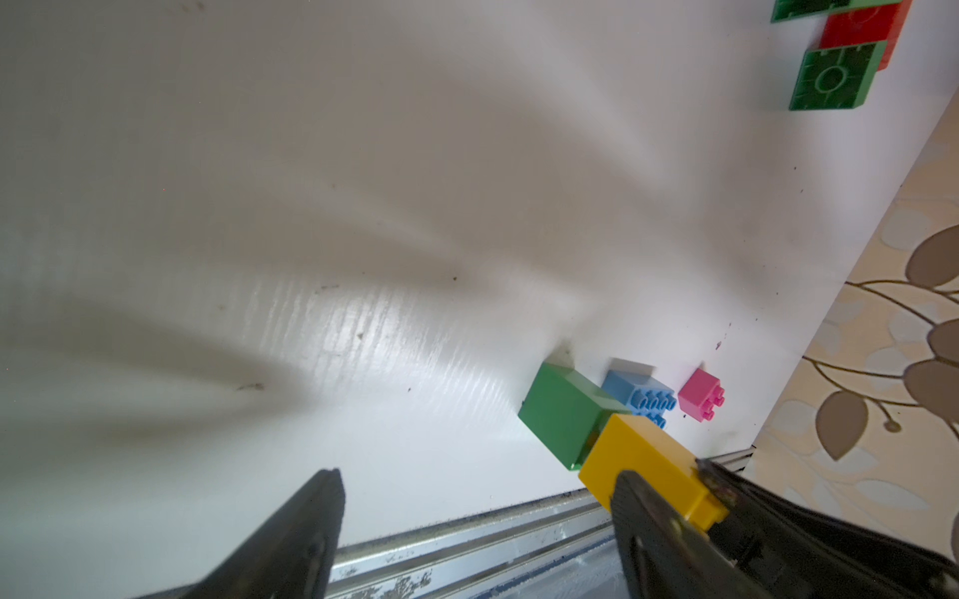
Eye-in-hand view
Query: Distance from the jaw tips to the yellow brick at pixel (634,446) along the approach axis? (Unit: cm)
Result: 4 cm
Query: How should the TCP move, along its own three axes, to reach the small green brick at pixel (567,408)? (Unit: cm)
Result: Right 4 cm / down 3 cm / forward 6 cm
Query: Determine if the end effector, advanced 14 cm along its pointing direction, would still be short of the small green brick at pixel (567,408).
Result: No
